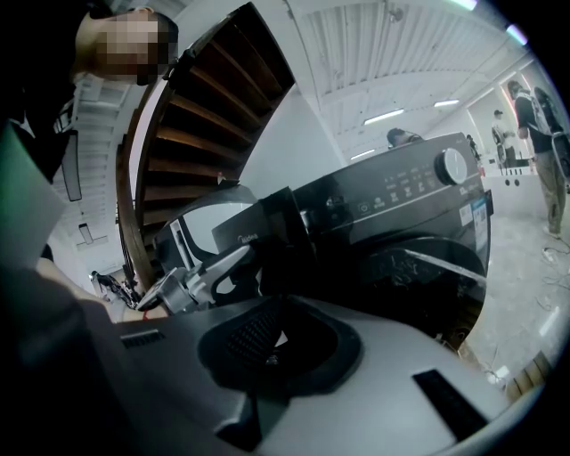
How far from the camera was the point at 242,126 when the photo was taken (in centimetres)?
139.3

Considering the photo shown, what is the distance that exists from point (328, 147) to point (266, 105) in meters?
0.967

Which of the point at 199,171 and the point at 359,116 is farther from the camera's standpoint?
the point at 359,116

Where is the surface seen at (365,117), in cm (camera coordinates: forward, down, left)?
(249.6, -284.3, -197.7)

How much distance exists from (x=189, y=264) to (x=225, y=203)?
34.0 centimetres

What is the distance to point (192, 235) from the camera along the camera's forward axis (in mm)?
532

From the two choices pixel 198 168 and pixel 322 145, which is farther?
pixel 322 145

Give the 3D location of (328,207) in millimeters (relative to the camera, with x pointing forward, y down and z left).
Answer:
(221, -38, -70)

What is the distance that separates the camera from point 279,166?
166.0 cm

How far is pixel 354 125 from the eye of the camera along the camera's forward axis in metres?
2.914

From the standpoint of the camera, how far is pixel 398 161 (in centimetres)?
16.8

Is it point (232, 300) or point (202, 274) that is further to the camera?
point (232, 300)

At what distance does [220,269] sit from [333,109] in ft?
11.137

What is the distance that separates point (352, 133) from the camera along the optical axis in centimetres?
308.8

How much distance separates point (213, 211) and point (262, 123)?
1678 mm

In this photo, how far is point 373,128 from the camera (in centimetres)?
280.1

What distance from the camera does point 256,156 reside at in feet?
5.519
